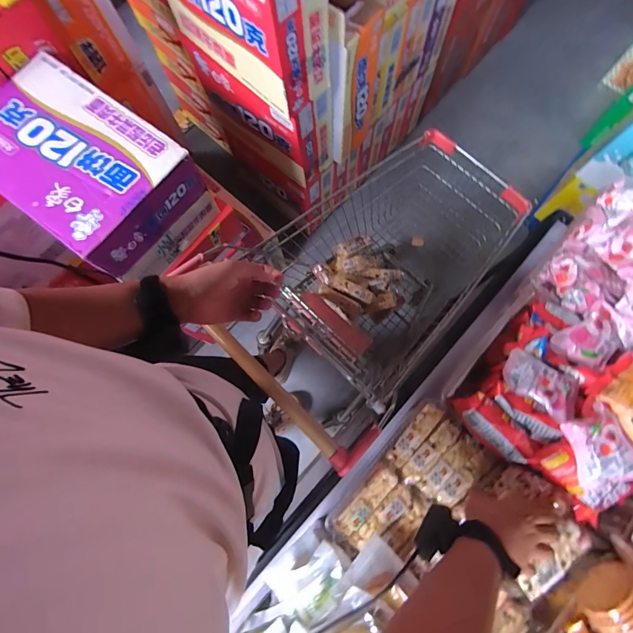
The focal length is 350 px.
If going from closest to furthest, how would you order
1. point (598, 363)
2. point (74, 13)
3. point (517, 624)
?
point (517, 624) < point (598, 363) < point (74, 13)

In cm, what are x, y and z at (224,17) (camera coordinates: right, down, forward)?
(-22.5, -73.1, 85.5)

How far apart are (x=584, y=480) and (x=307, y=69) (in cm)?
99.6

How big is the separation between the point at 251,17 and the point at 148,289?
686 mm

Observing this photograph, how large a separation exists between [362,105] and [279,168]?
14.56 inches

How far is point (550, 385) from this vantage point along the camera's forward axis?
0.544 m

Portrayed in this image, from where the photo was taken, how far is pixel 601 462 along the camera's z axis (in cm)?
48.6

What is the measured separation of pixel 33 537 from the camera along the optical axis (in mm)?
170

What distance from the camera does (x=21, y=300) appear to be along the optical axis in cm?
37.6

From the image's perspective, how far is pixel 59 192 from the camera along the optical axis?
0.705m

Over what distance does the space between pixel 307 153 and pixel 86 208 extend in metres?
0.713

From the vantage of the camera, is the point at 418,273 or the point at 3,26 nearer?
the point at 3,26

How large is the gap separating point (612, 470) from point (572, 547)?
0.138 meters

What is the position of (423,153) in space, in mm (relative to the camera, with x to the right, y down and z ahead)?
(315, -477, 1026)

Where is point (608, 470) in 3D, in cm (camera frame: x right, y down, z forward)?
(40.6, 21.3, 48.5)

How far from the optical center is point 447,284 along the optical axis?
1.465 m

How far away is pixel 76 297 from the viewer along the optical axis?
402 mm

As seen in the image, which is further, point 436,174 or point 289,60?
point 436,174

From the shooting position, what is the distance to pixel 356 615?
0.447 meters

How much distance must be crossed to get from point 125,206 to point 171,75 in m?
1.573

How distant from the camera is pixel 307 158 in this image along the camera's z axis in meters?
1.172

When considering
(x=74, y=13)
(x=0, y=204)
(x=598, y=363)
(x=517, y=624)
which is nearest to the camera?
(x=517, y=624)

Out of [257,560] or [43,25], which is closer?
[257,560]
